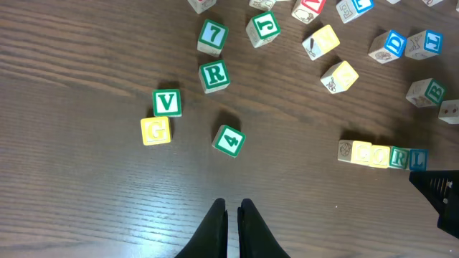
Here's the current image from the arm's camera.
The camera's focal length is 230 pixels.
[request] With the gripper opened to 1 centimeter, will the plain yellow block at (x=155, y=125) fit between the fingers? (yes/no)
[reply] no
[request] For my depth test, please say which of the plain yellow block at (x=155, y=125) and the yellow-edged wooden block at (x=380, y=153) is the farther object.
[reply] The yellow-edged wooden block is farther.
